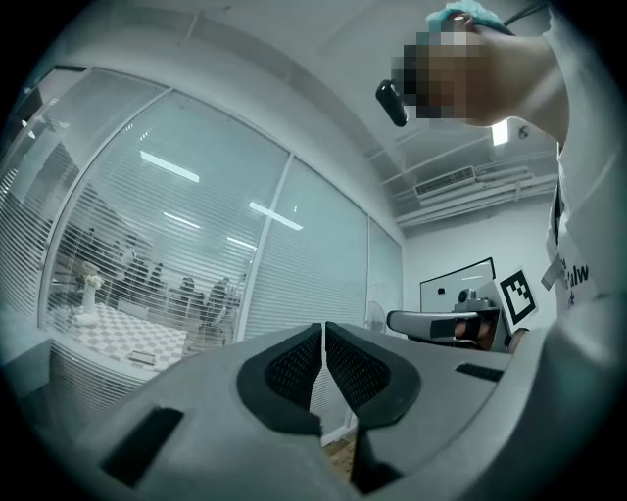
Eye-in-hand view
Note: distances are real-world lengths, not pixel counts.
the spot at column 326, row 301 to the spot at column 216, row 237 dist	2.8 feet
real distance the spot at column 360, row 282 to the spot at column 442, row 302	3.8 feet
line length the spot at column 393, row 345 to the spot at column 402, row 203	10.3 feet
